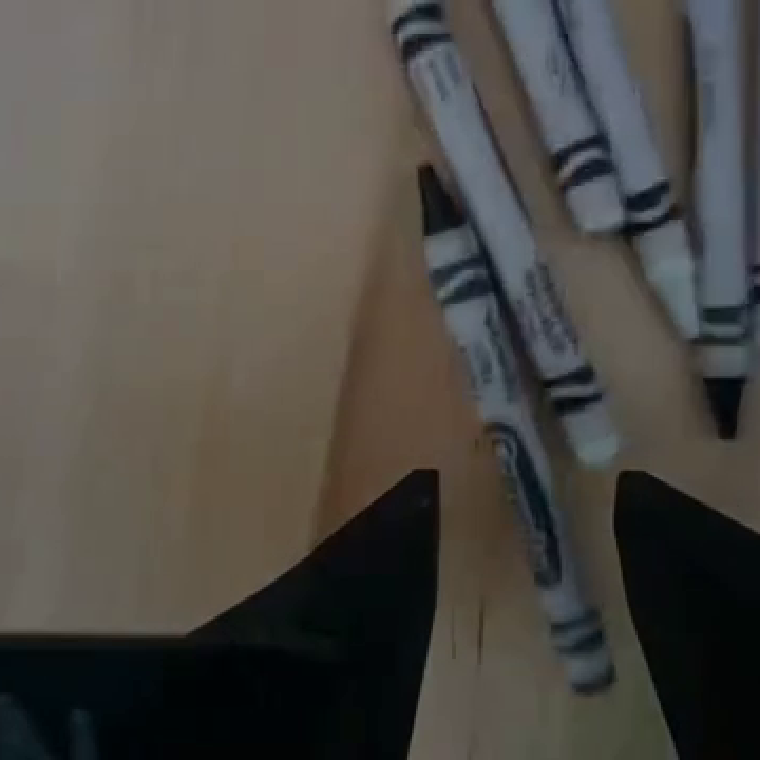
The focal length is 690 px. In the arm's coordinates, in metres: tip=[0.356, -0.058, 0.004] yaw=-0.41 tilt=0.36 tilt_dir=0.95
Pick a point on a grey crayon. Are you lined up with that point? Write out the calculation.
Grey crayon: pixel (509, 431)
Spot straight below the gripper: (531, 501)
Offset right in the picture ≈ -0.004 m
Offset up in the picture ≈ 0.011 m
Picture right, in the arm's axes = (cos(yaw), sin(yaw)) = (cos(-0.41), sin(-0.41)) = (0.917, -0.399)
Picture up, in the arm's axes = (-sin(yaw), cos(yaw)) = (0.399, 0.917)
Move = offset right * picture right + offset up * picture up = -0.004 * (0.917, -0.399) + 0.011 * (0.399, 0.917) = (0.001, 0.012) m
Target = tip + move = (0.356, -0.058) + (0.001, 0.012) = (0.357, -0.046) m
Length of the move = sqrt(0.001^2 + 0.012^2) = 0.012 m
Lined up (within 0.02 m)? 0.012 < 0.02, so yes
